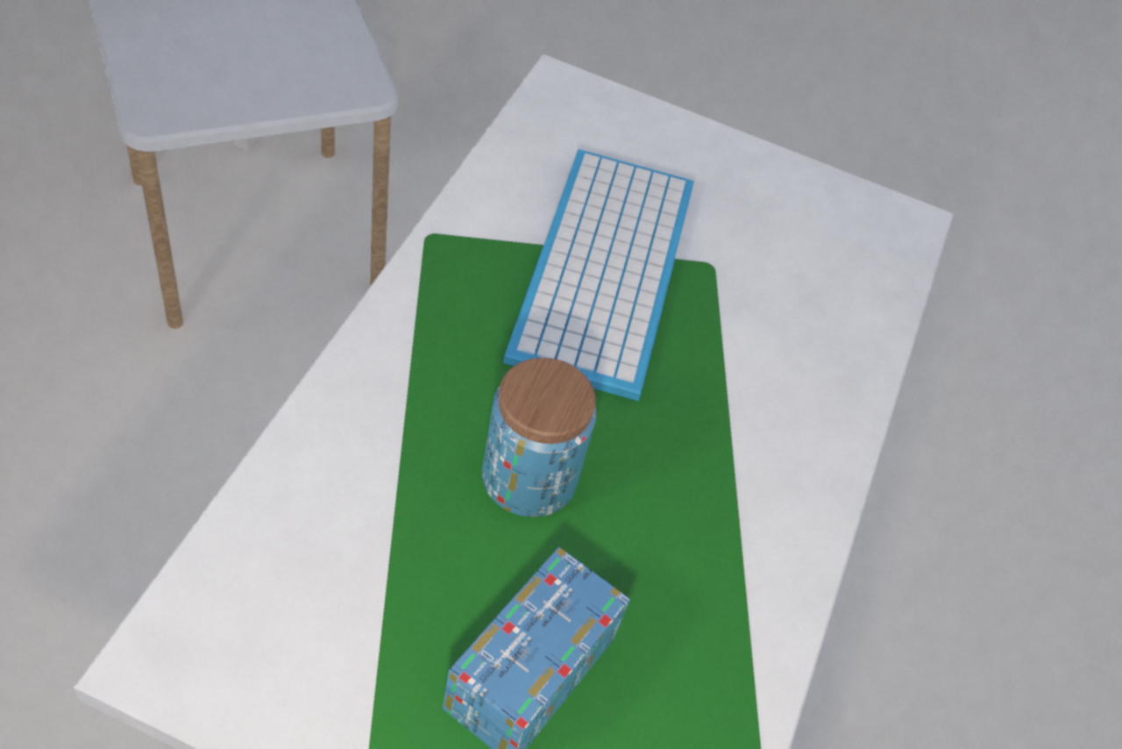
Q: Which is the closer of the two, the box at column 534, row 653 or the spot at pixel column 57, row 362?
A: the box at column 534, row 653
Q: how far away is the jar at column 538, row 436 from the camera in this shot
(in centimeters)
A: approximately 91.9 centimetres
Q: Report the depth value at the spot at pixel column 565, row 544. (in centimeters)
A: approximately 100.2 centimetres
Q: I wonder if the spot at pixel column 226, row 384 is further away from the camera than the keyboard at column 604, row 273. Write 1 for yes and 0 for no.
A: 1
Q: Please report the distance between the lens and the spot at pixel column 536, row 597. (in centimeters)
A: approximately 88.8 centimetres
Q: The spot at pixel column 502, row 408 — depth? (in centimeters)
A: approximately 92.8 centimetres
